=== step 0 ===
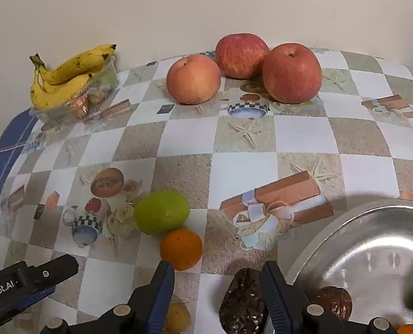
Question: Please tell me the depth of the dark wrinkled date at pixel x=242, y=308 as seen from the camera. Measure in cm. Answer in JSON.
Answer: {"estimate_cm": 13.7}

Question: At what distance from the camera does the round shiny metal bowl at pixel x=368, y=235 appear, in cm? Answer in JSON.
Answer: {"estimate_cm": 15.8}

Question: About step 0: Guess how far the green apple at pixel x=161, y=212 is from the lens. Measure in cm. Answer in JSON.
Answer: {"estimate_cm": 19.1}

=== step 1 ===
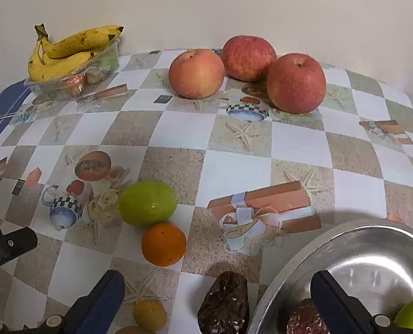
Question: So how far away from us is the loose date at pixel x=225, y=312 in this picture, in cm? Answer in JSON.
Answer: {"estimate_cm": 13.3}

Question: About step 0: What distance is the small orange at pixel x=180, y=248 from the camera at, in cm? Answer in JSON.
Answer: {"estimate_cm": 17.5}

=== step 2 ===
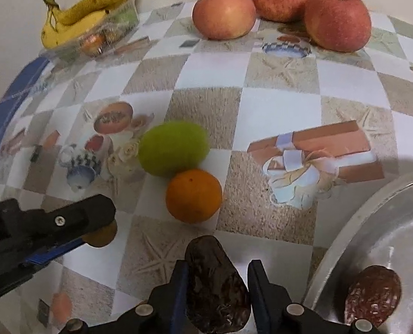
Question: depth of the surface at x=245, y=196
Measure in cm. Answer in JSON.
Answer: {"estimate_cm": 15.8}

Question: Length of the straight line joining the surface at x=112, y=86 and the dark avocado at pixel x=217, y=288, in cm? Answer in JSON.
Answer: {"estimate_cm": 25.3}

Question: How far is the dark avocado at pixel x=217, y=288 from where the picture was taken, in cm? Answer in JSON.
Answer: {"estimate_cm": 9.9}

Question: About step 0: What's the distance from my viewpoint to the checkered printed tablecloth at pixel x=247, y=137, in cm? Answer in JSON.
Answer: {"estimate_cm": 25.1}

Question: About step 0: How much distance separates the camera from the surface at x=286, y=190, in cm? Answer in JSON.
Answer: {"estimate_cm": 20.7}

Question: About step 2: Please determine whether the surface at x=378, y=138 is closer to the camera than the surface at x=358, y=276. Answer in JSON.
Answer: {"estimate": false}

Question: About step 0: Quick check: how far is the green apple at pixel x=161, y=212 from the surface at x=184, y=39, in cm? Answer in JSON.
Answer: {"estimate_cm": 34.0}

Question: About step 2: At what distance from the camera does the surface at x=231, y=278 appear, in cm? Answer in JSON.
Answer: {"estimate_cm": 10.4}

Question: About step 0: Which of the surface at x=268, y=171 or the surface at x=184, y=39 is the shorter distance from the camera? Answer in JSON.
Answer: {"estimate": "surface at x=268, y=171"}

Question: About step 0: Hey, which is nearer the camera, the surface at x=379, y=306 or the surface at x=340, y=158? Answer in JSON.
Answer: {"estimate": "surface at x=379, y=306"}

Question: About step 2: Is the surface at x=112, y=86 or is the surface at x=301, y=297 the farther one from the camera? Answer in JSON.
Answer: {"estimate": "surface at x=112, y=86"}

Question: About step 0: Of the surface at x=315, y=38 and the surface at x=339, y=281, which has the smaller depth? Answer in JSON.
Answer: {"estimate": "surface at x=339, y=281"}

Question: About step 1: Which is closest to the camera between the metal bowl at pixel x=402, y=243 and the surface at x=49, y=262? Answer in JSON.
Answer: {"estimate": "metal bowl at pixel x=402, y=243"}

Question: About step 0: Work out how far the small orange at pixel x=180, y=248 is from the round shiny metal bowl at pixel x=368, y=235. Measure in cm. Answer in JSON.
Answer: {"estimate_cm": 16.2}

